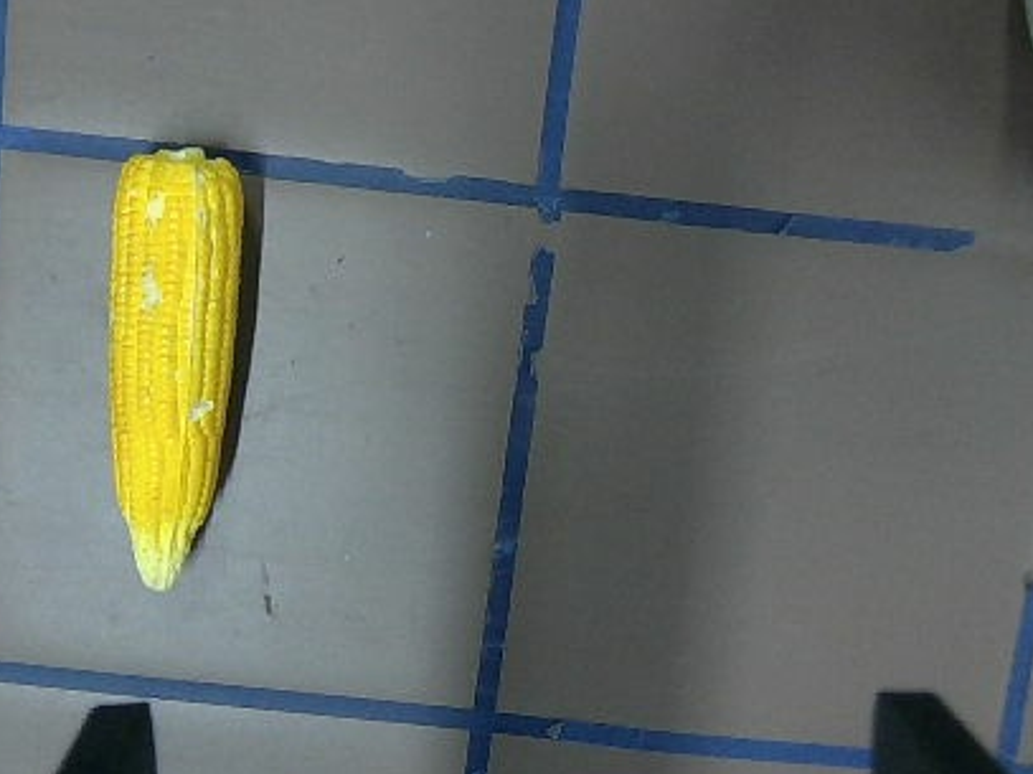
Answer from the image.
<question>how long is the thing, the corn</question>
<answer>18.8 centimeters.</answer>
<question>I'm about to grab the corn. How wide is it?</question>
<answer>4.8 centimeters.</answer>
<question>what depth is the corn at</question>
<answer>46.1 centimeters.</answer>
